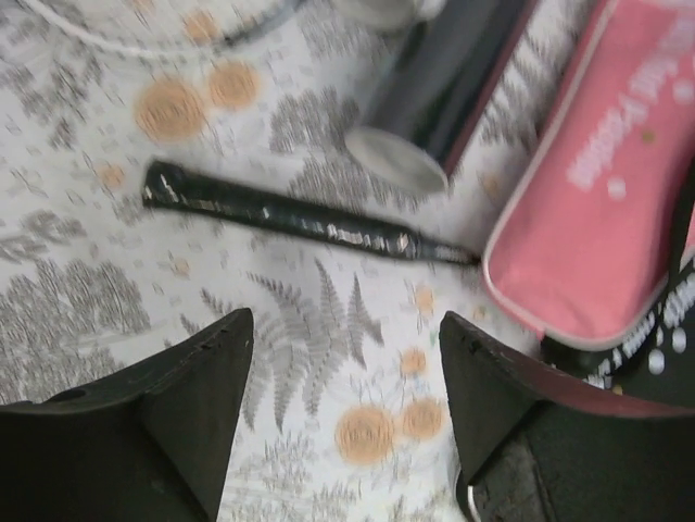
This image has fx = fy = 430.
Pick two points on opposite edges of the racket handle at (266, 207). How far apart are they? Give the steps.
Real span ≈ 20.4 cm
Opposite edges: (144, 182), (463, 249)
Apparent span = √((463 − 144)² + (249 − 182)²) = 326 px
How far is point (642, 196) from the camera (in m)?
0.267
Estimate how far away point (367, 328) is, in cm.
27.9
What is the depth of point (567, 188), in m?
0.259
